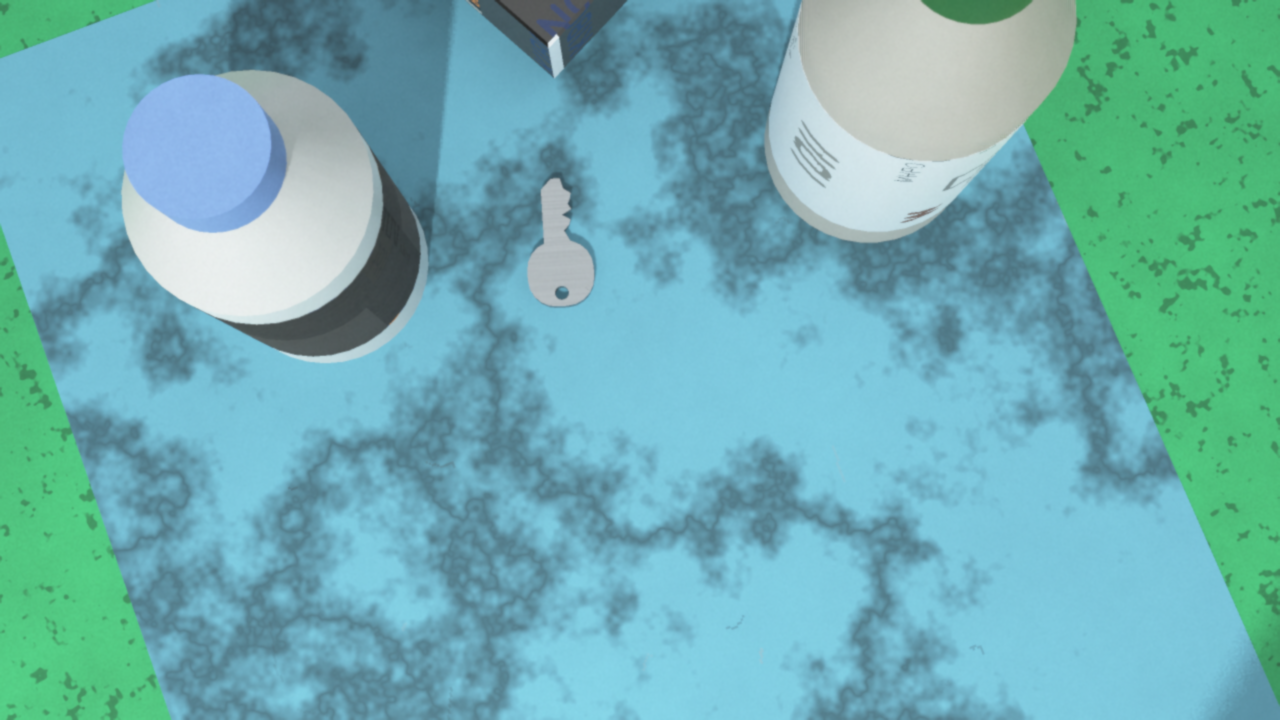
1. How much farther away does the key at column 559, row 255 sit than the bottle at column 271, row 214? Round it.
approximately 0.10 metres
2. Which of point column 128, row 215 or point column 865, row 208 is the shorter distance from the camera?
point column 128, row 215
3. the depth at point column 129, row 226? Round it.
approximately 0.32 metres
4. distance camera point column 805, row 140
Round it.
approximately 0.35 metres
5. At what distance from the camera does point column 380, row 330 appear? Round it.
approximately 0.39 metres
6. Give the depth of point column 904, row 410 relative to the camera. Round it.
approximately 0.41 metres
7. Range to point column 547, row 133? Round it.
approximately 0.42 metres
